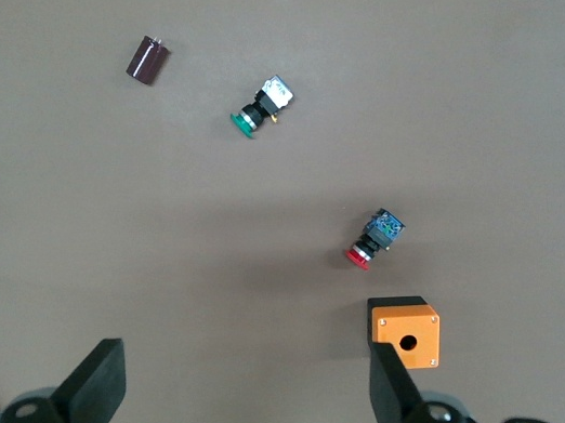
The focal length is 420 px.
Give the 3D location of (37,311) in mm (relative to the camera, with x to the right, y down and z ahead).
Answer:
(-342, 139, 581)

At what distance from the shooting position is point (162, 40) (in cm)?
51.2

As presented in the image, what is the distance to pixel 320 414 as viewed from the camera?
615 millimetres

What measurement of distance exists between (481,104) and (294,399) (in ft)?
1.569

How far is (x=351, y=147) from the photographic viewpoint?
540 mm

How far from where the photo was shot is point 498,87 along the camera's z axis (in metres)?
0.527

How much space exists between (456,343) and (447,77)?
36.4 cm

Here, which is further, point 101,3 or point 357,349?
point 357,349

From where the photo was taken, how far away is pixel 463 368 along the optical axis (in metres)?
0.602

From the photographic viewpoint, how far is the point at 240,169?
544 millimetres

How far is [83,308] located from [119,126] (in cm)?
25.9

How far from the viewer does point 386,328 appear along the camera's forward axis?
52.2 cm

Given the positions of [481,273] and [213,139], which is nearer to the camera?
[213,139]

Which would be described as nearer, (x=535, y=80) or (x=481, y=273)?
(x=535, y=80)

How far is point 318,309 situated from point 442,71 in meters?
0.352

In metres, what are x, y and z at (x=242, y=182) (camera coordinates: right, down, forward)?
(-0.052, -0.038, 0.548)

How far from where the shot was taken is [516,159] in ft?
1.788

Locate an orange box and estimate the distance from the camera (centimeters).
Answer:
(405, 332), 52.4 centimeters
